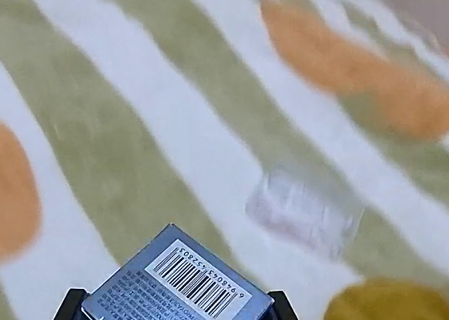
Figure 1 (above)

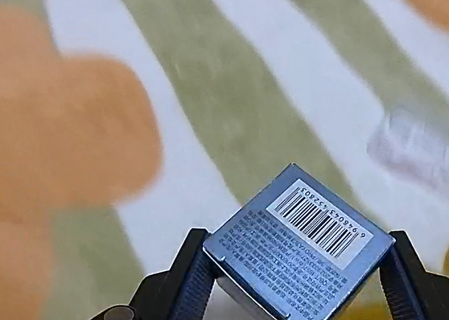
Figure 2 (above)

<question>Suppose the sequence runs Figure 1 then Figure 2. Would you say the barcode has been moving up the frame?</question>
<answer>yes</answer>
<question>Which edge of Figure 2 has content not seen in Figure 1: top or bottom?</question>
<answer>bottom</answer>
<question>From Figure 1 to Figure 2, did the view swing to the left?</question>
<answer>yes</answer>
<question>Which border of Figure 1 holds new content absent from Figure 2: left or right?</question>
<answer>right</answer>
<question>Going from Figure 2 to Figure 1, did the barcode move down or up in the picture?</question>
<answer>down</answer>
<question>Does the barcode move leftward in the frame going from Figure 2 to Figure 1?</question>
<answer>yes</answer>
